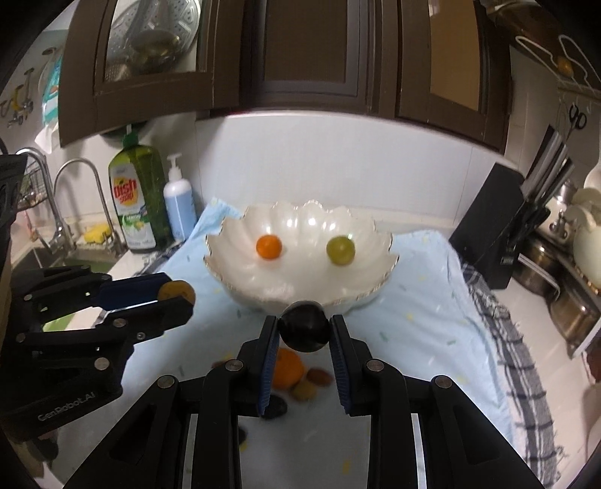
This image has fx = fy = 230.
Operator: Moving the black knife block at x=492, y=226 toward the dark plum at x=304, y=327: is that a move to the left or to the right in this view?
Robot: left
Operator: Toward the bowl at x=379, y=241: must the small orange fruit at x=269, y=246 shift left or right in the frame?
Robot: right
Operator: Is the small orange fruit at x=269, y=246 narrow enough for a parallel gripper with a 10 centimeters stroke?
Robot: Yes
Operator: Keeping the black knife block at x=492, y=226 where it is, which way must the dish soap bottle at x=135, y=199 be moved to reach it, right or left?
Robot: right
